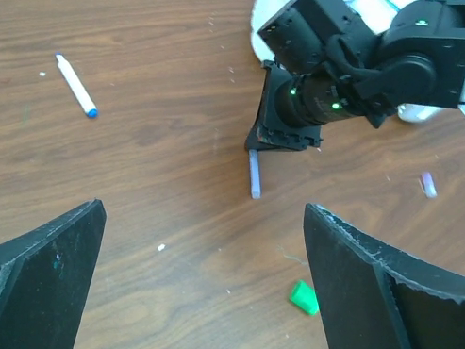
Pushing the green cap near (304, 297) leftward: does that bring it nearer the image centre? yes
If a tag for the gripper must sit beside it facing away from the green cap near (304, 297), should it go on the gripper's left or right side? left
